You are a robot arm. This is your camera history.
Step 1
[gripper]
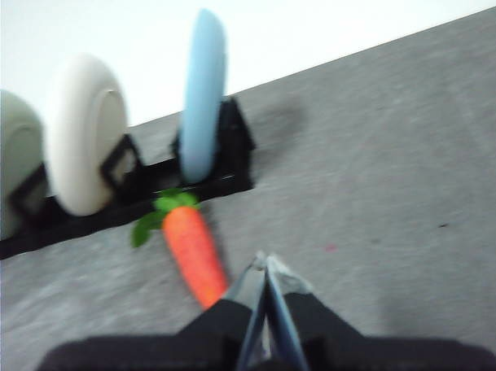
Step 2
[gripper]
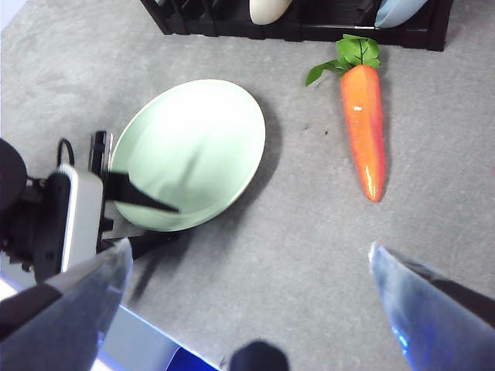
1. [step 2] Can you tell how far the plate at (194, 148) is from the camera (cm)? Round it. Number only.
43
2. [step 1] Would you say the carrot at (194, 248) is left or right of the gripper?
left
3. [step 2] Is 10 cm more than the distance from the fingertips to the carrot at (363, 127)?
Nope.
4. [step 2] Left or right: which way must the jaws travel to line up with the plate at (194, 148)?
left
